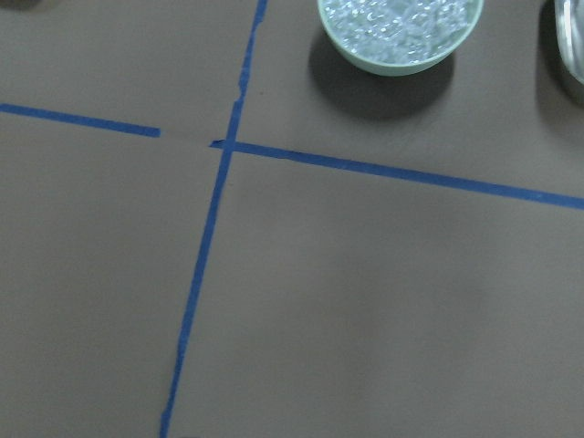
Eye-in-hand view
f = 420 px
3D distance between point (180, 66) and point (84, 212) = 17.5 centimetres.
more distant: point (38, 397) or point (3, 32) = Point (3, 32).
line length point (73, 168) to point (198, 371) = 23.8 centimetres.
